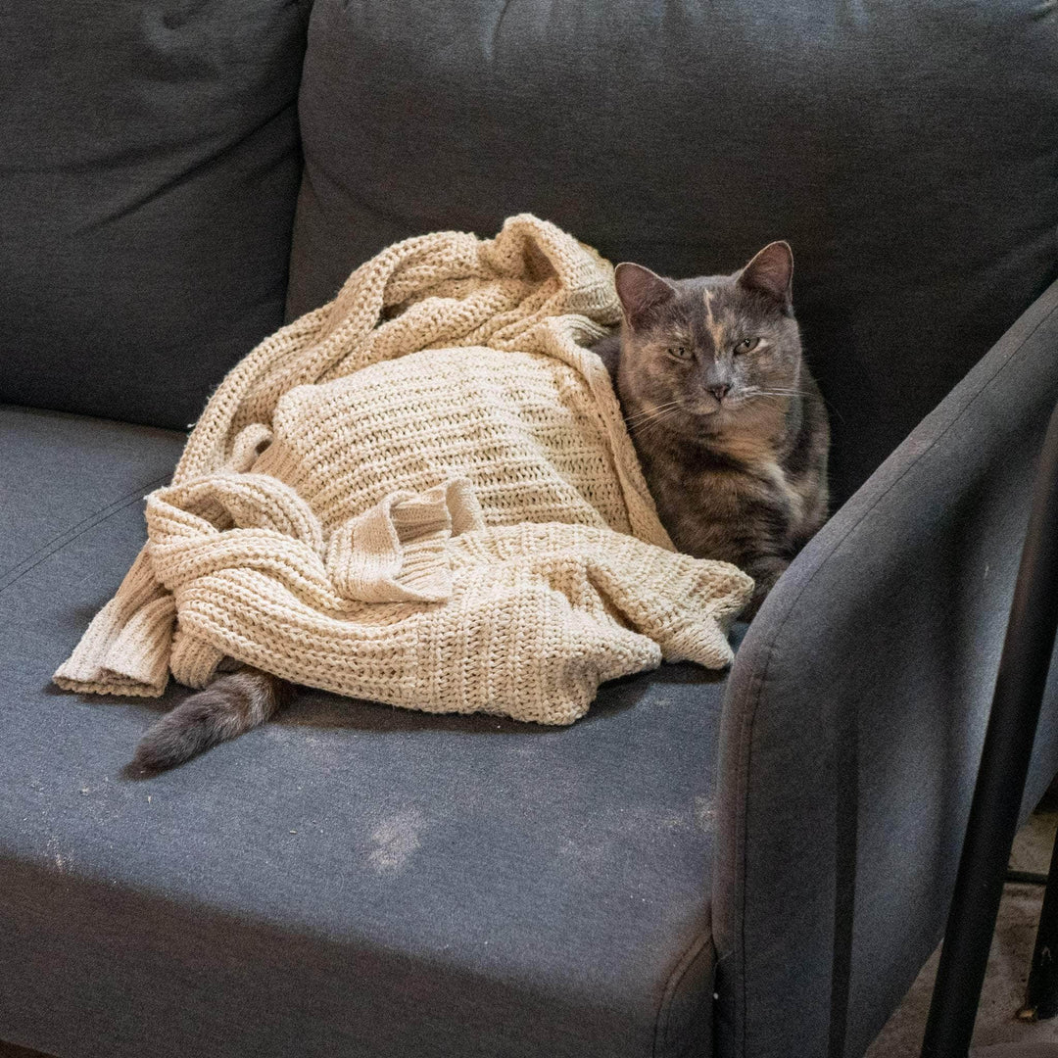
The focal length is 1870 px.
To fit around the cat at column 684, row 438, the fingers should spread 7.3 inches.
